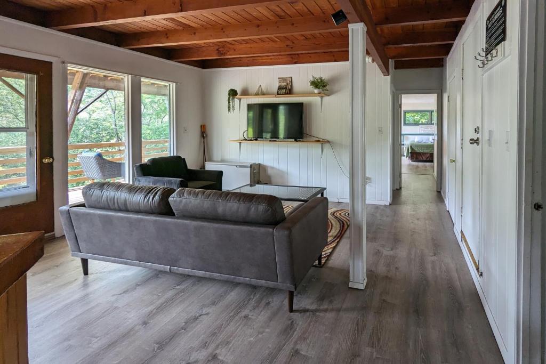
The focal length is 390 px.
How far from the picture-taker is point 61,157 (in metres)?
4.51

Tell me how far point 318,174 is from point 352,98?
3925mm

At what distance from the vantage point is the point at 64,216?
124 inches

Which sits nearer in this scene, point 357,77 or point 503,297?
point 503,297

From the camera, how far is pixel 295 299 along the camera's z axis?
2.86 meters

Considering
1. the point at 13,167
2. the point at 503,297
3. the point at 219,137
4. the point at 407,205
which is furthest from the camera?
the point at 219,137

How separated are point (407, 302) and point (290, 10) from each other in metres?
3.33

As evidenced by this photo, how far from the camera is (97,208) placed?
3.08 metres

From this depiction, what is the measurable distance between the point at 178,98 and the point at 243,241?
4.70m

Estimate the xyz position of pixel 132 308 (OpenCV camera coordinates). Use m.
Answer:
(-0.96, 0.87, 2.70)

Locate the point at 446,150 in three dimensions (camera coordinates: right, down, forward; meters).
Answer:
(2.74, -0.50, 6.24)

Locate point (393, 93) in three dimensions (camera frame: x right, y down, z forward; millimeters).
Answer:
(2237, -1640, 7316)

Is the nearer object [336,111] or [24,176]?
[24,176]

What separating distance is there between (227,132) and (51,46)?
346cm

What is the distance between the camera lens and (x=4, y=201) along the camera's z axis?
3926 mm

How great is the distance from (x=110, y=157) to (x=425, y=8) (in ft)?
14.0

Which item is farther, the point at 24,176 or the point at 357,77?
the point at 24,176

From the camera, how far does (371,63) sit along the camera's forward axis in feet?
20.5

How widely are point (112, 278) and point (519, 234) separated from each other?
113 inches

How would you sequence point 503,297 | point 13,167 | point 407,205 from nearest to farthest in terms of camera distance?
point 503,297 → point 13,167 → point 407,205

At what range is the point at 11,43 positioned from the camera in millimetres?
3910

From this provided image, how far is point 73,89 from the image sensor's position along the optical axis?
4816 mm

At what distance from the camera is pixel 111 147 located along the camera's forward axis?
17.6 feet
